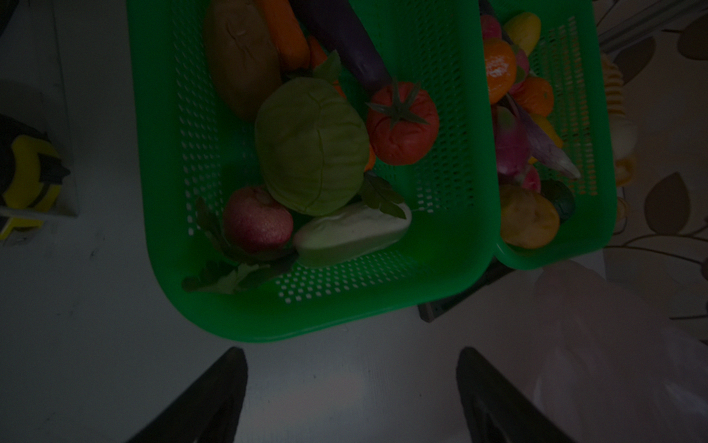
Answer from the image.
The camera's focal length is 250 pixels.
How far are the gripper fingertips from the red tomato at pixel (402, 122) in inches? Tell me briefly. Something like 7.8 inches.
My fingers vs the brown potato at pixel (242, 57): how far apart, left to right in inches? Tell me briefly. 3.3 inches left or so.
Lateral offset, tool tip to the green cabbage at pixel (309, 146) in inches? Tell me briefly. That's 1.1 inches left.
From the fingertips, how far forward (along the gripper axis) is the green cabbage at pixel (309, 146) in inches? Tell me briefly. Looks like 4.3 inches.
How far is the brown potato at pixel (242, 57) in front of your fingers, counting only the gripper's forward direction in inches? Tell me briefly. About 6.4 inches.
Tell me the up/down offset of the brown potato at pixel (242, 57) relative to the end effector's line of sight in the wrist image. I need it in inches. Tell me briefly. The brown potato at pixel (242, 57) is 4.3 inches up.
